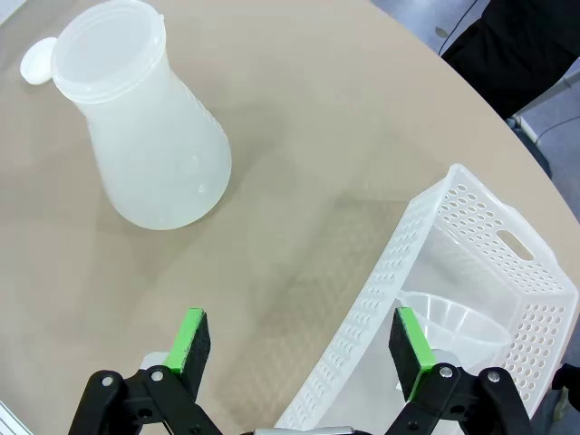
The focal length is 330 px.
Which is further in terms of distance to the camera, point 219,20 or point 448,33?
point 448,33

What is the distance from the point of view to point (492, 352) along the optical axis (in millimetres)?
292

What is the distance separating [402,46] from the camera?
0.324 metres

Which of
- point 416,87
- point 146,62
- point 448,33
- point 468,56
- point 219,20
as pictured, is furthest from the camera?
point 448,33

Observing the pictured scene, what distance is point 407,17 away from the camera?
1.531 m

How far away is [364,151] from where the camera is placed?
0.293 meters

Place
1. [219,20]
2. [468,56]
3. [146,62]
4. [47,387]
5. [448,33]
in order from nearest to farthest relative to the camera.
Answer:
[146,62] → [47,387] → [219,20] → [468,56] → [448,33]

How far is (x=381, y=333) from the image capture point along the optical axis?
0.273 meters

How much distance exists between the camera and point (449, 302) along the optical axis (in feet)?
0.947

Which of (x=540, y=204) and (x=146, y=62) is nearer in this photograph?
(x=146, y=62)

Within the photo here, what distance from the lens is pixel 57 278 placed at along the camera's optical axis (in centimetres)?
22.7

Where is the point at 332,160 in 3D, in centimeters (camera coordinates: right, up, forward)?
(3.5, 5.4, 28.5)

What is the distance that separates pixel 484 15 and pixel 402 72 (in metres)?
0.699

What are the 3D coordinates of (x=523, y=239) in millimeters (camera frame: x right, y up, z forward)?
(204, -15, 240)

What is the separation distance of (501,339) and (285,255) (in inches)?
10.24

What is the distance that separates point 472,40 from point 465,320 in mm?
835

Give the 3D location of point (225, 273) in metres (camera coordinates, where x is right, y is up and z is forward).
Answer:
(-0.053, -0.040, 0.255)

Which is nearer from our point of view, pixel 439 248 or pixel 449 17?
pixel 439 248

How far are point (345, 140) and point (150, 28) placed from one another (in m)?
0.216

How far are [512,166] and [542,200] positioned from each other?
6.9cm

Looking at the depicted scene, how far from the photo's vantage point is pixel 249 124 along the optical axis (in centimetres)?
27.6

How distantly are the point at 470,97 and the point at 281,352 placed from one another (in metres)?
0.348

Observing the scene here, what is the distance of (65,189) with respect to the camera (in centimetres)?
23.8
